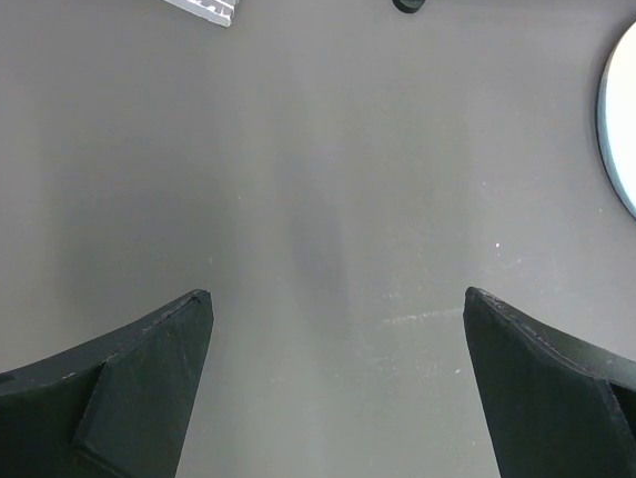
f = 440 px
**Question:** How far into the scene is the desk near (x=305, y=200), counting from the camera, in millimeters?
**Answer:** approx. 273mm

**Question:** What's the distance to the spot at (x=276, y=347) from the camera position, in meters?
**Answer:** approx. 0.263m

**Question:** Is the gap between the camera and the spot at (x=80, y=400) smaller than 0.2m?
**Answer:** yes

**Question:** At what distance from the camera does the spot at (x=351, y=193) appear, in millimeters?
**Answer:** approx. 280mm

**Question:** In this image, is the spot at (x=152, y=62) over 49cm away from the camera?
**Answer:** no

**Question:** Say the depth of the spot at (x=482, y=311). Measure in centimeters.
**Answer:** approx. 12.8cm

